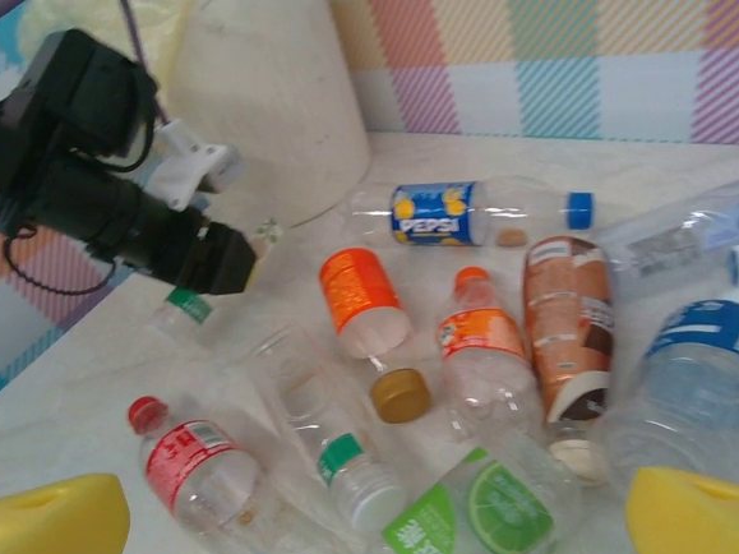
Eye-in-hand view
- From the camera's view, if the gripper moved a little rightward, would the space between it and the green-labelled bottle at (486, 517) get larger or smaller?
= smaller
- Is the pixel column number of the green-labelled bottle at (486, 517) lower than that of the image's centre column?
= no
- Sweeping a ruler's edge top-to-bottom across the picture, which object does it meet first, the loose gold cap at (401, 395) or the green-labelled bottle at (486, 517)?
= the loose gold cap
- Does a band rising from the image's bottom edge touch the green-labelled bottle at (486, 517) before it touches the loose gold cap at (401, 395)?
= yes
